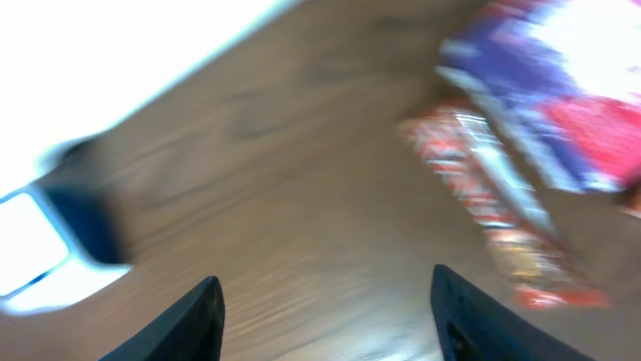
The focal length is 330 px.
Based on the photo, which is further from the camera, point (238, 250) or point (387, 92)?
point (238, 250)

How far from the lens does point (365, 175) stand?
0.286m

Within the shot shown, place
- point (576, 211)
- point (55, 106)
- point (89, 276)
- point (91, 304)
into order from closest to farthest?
1. point (576, 211)
2. point (55, 106)
3. point (89, 276)
4. point (91, 304)

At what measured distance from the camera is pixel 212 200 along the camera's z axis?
0.329 metres

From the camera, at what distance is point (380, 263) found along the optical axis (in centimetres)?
27.9

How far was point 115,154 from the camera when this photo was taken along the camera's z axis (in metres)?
0.368

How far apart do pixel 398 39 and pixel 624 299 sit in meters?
0.259

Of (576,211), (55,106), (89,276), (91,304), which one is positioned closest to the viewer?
(576,211)

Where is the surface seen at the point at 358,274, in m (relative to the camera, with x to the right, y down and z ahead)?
(0.035, 0.083, 0.284)

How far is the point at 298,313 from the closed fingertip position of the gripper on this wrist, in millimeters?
222

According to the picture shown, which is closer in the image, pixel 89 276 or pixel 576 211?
pixel 576 211

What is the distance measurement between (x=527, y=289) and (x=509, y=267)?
0.066 ft

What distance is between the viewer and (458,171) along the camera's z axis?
0.264 m

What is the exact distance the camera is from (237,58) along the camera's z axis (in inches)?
12.88

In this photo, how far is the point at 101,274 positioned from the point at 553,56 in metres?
0.425

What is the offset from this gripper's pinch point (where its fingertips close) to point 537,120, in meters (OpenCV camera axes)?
(0.140, -0.072, 0.110)

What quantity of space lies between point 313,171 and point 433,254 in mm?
124

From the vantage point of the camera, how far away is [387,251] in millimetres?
278

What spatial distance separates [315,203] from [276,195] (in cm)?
3.9

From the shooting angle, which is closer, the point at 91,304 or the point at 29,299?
the point at 29,299

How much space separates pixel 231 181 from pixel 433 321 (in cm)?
22.1

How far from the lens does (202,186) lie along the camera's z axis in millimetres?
333

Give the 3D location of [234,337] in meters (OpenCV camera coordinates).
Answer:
(-0.081, 0.154, 0.315)

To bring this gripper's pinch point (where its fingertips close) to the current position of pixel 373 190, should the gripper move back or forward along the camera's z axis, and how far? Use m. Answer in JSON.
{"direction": "forward", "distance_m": 0.189}

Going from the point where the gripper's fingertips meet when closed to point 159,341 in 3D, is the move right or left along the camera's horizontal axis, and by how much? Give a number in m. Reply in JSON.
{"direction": "left", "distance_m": 0.030}

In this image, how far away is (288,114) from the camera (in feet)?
1.013

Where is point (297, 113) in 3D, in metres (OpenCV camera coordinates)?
(-0.018, -0.061, 0.306)
